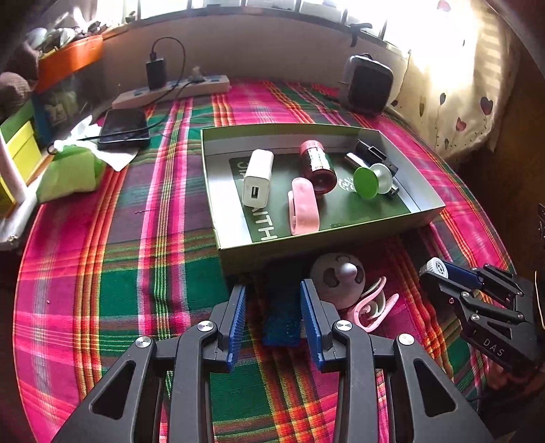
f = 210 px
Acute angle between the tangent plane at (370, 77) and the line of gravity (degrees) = 7
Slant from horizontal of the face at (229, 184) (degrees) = 1
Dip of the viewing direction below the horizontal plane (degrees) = 51
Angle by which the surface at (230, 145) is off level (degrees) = 80
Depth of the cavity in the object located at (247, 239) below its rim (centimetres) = 3.5
